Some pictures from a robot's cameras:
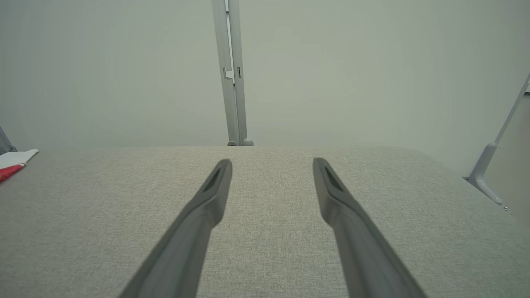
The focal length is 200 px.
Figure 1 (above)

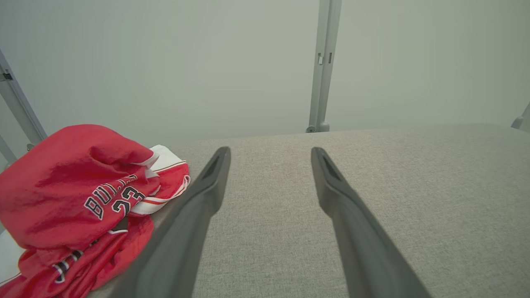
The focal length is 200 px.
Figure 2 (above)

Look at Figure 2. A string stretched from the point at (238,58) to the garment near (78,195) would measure 0.56 m.
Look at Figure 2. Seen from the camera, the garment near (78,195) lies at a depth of 0.19 m.
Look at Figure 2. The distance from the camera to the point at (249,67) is 0.65 m.
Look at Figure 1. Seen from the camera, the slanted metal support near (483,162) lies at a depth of 0.75 m.
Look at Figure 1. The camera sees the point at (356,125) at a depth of 0.74 m.
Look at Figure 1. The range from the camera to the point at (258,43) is 0.63 m.
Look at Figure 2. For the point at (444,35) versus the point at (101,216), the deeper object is the point at (444,35).
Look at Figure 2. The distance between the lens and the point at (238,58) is 0.63 m.
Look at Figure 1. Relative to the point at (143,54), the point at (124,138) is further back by 0.14 m.
